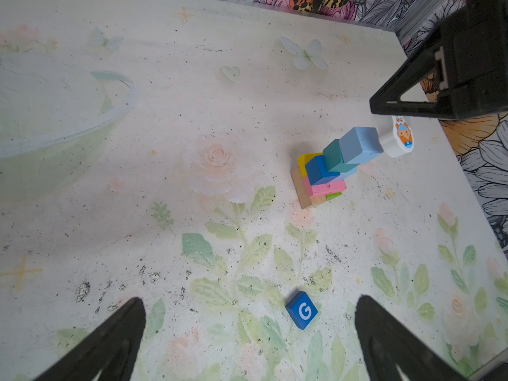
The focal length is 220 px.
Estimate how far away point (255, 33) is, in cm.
43.7
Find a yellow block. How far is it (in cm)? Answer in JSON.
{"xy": [305, 158], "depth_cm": 31.9}
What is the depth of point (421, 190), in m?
0.438
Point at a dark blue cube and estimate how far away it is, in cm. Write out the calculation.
Position in the image: (301, 308)
Edges: (291, 317), (312, 303)
Size in pixels = √((312 - 291)² + (317 - 303)²) = 25 px
True size ≈ 3.3 cm
Distance = focal length · true size / size in pixels = 220 · 3.3 / 25 = 29.0 cm
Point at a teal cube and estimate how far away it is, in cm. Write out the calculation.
Position in the image: (333, 158)
Edges: (326, 147), (346, 172)
Size in pixels = √((346 - 326)² + (172 - 147)²) = 32 px
True size ≈ 3.9 cm
Distance = focal length · true size / size in pixels = 220 · 3.9 / 32 = 26.8 cm
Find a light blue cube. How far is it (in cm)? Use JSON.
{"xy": [359, 143], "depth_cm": 23.5}
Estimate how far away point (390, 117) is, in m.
0.212
